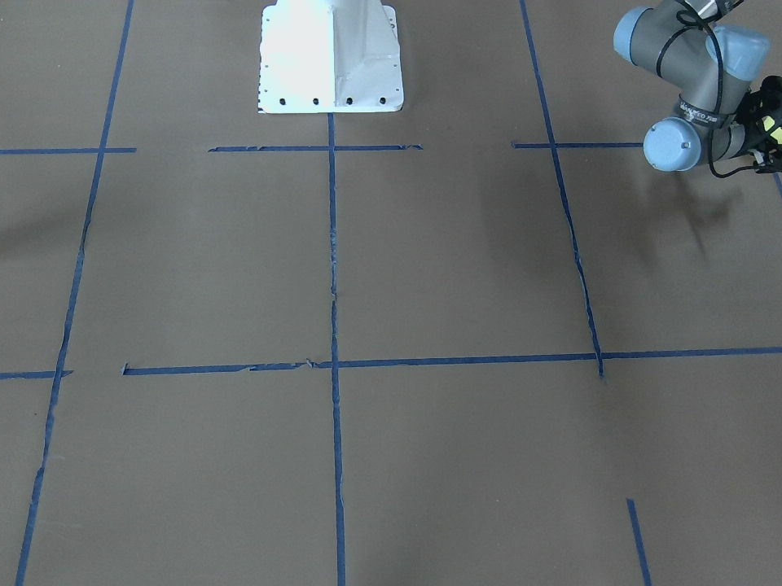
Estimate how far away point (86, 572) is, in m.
0.711
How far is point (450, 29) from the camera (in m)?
1.132
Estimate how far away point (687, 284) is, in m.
0.919
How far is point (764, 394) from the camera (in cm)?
84.6
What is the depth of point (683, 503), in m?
0.779
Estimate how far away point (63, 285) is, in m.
0.873
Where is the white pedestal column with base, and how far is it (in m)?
(316, 56), 1.000 m
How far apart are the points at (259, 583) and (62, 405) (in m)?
0.371
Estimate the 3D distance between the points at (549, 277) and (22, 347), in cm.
81.4
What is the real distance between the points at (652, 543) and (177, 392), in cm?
68.5
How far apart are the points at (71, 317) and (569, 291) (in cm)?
77.2
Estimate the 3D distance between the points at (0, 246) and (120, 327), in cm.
24.7
